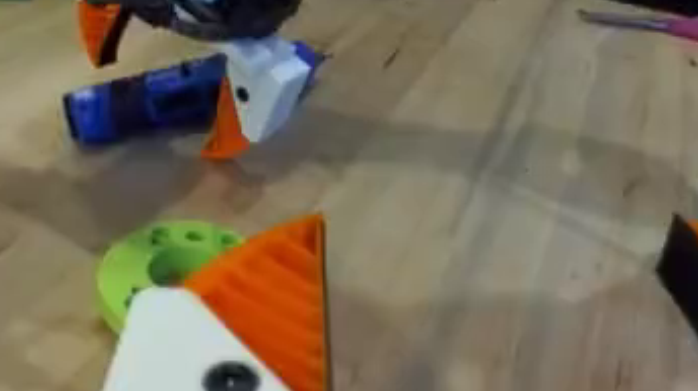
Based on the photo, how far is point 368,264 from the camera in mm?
439

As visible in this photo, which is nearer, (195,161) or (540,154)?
(195,161)

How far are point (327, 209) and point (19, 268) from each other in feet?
0.615

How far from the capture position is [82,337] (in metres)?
0.364

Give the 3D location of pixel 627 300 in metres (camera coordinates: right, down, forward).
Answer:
(0.165, 0.062, 0.443)

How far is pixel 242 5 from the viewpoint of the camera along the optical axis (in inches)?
16.34

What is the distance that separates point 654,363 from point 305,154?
263 millimetres

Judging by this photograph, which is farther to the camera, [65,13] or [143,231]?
[65,13]

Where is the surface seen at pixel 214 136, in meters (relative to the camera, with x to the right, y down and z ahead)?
(-0.090, -0.039, 0.489)

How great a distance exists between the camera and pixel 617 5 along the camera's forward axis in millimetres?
912

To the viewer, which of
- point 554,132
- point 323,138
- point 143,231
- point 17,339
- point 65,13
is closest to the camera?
point 17,339

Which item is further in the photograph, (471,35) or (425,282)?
(471,35)

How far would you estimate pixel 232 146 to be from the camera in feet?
1.591

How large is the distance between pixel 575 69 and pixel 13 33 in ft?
1.699

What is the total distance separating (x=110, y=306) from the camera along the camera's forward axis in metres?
0.358

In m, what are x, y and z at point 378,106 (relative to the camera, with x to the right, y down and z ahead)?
(0.024, -0.073, 0.609)

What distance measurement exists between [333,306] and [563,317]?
0.430 feet

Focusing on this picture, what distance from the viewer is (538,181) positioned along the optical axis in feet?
1.786

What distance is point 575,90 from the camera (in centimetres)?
68.7

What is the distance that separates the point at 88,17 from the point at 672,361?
0.424 meters

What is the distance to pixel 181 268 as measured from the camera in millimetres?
400

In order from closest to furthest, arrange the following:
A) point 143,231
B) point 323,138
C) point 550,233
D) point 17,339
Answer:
point 17,339, point 143,231, point 550,233, point 323,138

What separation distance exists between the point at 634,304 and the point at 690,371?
0.173 feet
